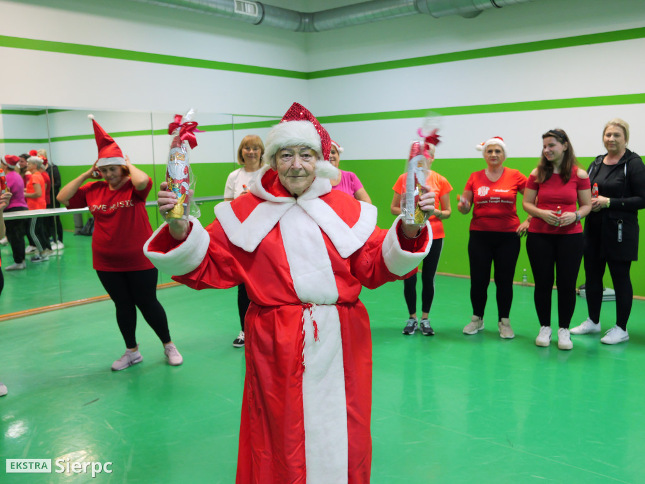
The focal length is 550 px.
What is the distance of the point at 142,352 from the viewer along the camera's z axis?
14.4 ft

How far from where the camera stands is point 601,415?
127 inches

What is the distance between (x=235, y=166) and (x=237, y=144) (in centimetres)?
29

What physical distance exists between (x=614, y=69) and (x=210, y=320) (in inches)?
195

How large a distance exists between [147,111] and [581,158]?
4.96 m

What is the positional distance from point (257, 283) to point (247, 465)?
2.26 ft

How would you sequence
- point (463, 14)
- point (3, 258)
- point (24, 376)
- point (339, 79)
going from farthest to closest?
1. point (339, 79)
2. point (463, 14)
3. point (3, 258)
4. point (24, 376)

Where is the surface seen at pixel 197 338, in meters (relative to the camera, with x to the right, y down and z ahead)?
(-1.08, 0.84, 4.75)

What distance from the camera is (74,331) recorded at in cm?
497

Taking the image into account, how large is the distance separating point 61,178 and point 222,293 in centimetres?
208

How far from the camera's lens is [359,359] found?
2.04m

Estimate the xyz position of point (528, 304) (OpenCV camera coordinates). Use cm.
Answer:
(214, 65, 569)

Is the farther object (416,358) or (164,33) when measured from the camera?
(164,33)

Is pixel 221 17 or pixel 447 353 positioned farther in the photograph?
pixel 221 17

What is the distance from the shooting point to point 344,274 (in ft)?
6.47

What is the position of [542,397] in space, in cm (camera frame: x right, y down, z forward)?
(139, 99, 347)

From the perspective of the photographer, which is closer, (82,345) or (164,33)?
(82,345)

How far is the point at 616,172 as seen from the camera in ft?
14.3

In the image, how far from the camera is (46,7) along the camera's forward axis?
19.0 feet

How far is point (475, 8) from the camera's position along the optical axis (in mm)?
6223

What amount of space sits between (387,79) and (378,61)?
31 centimetres

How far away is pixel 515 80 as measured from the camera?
6504 mm

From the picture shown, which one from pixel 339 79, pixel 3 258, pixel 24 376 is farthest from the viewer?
pixel 339 79
